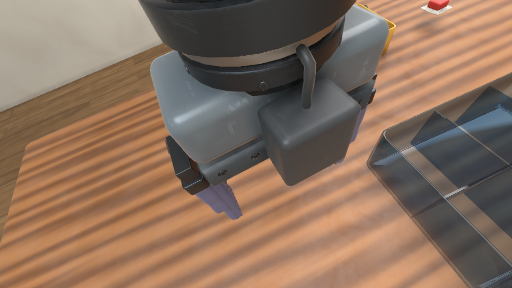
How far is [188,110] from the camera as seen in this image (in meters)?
0.071

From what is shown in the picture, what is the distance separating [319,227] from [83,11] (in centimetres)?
247.0

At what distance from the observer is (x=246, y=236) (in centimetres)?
29.2

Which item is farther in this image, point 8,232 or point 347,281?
point 8,232

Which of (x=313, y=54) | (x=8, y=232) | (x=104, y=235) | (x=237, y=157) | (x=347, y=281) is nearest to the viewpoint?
(x=313, y=54)

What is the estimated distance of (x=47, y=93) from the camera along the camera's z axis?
81.15 inches

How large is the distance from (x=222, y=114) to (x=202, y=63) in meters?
0.018

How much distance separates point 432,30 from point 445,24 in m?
0.035

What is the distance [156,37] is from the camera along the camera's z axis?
2.144 m

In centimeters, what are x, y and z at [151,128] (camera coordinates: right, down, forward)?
(-22.1, -3.3, 44.4)

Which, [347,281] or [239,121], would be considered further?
[347,281]

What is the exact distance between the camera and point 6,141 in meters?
1.753

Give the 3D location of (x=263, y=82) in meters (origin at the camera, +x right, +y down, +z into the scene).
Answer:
(0.002, -0.019, 0.065)

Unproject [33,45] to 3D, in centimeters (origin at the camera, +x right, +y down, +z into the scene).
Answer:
(-189.3, -83.8, 179.0)

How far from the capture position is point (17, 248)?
0.345 meters

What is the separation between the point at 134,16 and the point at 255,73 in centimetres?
247.9

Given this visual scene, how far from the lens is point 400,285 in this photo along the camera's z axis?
9.24 inches

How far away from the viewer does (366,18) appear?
81mm

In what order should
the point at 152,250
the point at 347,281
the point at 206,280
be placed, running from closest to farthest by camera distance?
the point at 347,281
the point at 206,280
the point at 152,250

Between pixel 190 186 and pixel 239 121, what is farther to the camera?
pixel 190 186

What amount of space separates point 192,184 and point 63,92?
2680mm

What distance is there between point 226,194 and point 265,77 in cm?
9.8

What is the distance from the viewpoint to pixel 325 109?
0.072m
